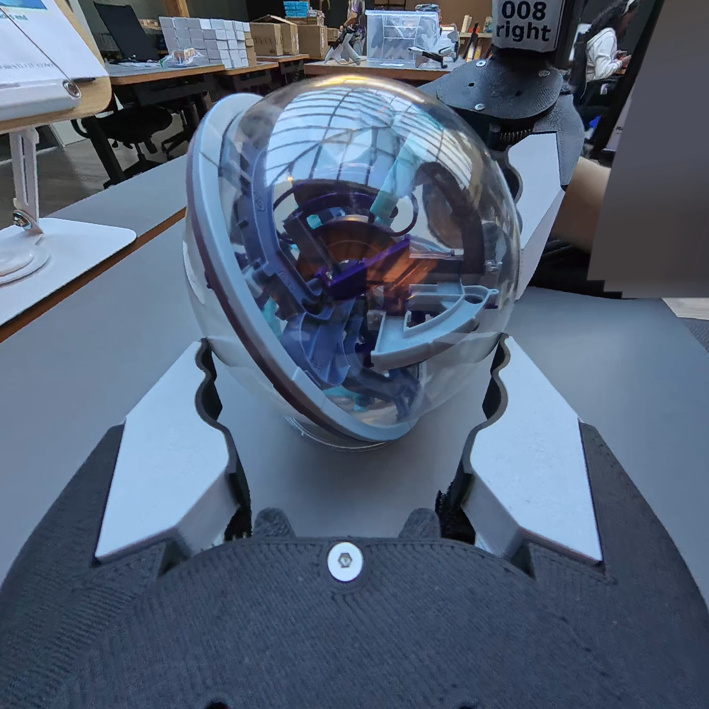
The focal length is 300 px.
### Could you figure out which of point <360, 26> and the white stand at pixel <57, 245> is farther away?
Point <360, 26>

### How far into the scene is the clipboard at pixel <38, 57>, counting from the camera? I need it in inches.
9.8in

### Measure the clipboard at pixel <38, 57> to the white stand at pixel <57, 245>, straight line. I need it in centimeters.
17.6cm

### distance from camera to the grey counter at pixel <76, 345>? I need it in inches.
9.7in

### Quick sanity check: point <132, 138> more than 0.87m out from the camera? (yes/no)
Yes

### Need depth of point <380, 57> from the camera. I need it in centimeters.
155.0cm

